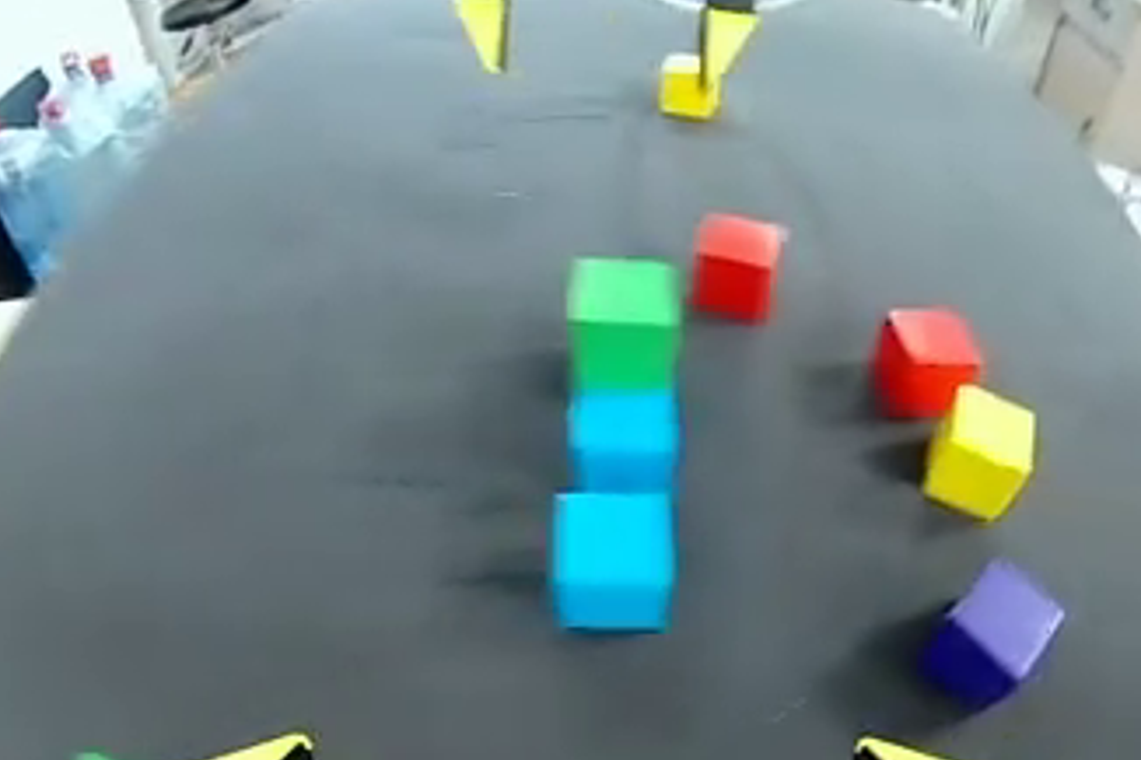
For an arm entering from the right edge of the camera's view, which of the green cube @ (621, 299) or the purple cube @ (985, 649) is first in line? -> the purple cube
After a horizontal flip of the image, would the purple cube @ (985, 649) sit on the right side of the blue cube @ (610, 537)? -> no
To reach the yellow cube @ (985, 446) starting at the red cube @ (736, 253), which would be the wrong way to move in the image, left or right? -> left
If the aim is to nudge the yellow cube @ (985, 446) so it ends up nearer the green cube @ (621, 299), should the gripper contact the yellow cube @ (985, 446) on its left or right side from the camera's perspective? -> right
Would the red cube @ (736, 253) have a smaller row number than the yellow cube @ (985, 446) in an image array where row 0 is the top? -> yes
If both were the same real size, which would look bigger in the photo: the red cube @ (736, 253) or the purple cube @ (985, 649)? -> the purple cube
